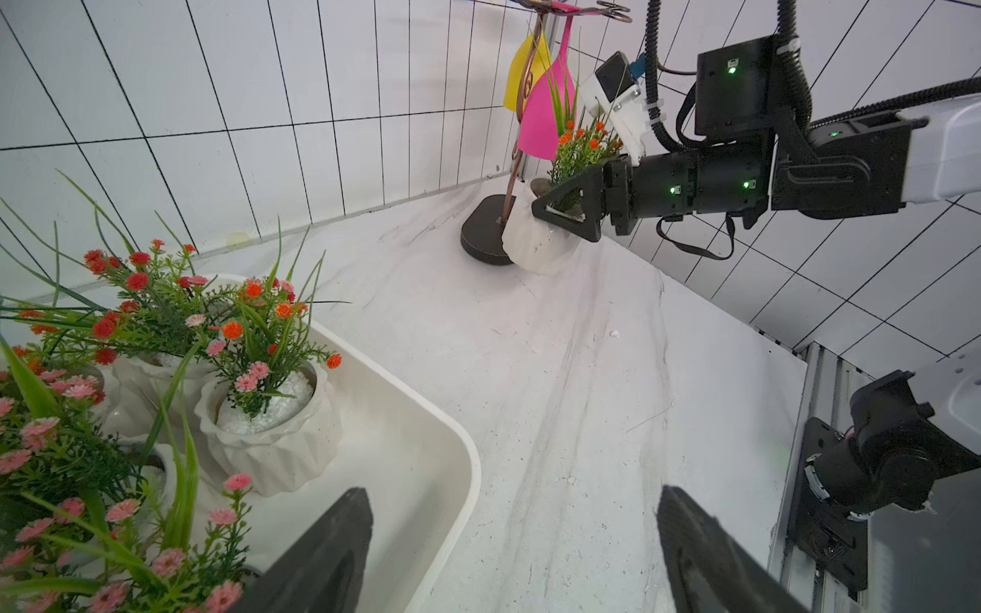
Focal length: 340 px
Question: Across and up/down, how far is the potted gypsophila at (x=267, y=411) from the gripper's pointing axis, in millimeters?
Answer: 181mm left / 94mm down

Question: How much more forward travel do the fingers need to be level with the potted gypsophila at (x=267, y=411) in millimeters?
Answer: 135mm

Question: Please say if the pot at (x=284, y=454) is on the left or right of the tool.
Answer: Left

